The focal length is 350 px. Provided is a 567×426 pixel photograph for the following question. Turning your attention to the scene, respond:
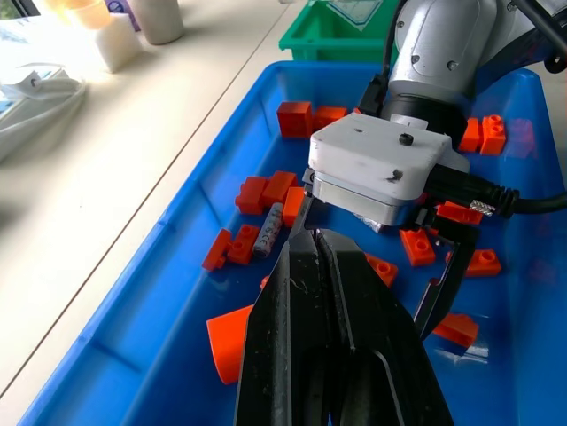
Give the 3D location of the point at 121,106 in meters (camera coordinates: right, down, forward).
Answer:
(-0.207, -0.139, 0.445)

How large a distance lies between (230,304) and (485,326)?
0.157m

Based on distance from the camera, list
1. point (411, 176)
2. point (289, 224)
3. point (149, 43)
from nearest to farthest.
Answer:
point (411, 176) → point (289, 224) → point (149, 43)

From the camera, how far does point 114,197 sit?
13.20 inches

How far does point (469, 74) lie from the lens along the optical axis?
0.171m

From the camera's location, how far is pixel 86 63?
51.4cm

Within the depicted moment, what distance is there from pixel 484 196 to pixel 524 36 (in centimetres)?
8.8

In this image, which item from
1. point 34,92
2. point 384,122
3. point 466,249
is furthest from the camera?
point 34,92

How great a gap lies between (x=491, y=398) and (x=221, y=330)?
0.145 metres

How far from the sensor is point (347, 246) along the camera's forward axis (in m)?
0.078

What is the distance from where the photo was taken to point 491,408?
0.573 ft

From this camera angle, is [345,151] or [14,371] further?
[14,371]

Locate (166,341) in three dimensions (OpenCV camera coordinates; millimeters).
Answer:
(-74, 80, 222)

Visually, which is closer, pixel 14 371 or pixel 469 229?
pixel 469 229

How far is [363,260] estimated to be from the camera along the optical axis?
0.242ft

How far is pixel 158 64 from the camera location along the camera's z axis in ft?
1.675

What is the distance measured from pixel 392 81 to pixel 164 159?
250mm

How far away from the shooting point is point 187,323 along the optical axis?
231mm

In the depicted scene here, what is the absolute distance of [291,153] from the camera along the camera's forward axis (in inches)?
12.87

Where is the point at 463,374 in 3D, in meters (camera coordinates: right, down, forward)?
(0.097, 0.085, 0.186)

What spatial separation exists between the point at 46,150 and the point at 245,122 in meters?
0.271

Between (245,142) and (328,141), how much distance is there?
17.0 centimetres
